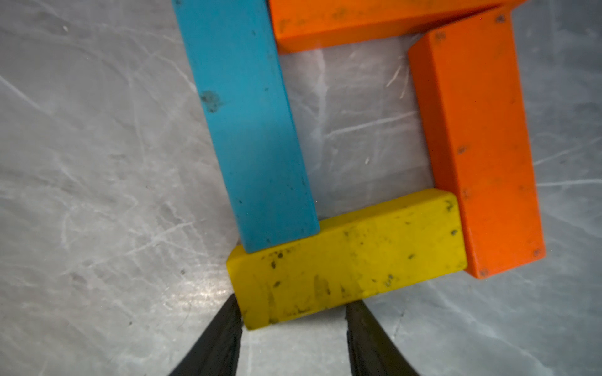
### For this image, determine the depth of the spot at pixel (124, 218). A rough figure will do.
9 cm

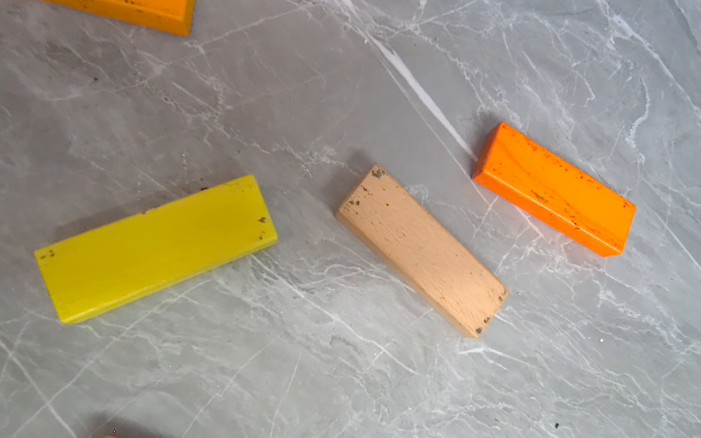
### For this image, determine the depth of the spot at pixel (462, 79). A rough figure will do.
25 cm

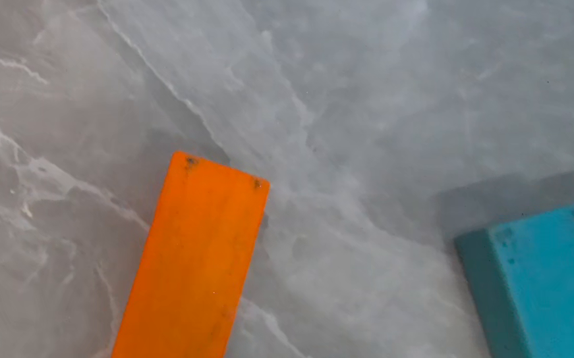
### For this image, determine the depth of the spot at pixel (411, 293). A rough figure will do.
14 cm

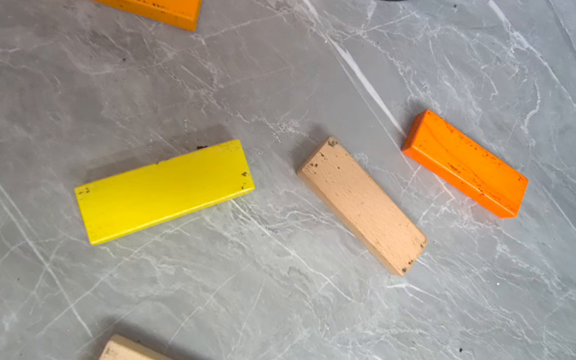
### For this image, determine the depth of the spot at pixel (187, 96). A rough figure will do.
23 cm

